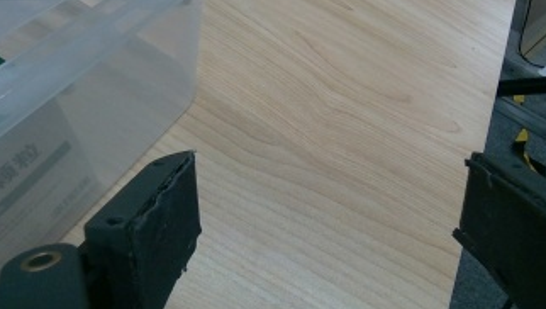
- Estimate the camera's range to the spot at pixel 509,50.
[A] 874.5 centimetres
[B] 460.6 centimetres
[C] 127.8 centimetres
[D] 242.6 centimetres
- [C]
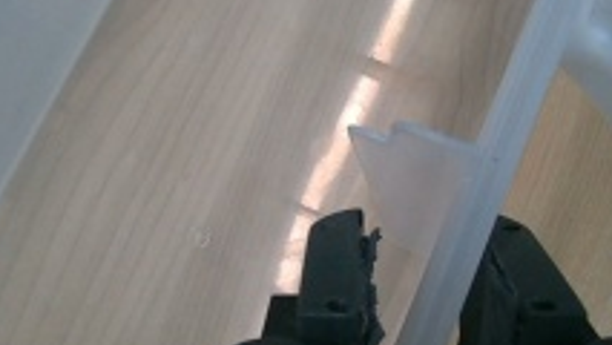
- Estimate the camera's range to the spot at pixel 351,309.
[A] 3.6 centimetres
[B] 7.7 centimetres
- [B]
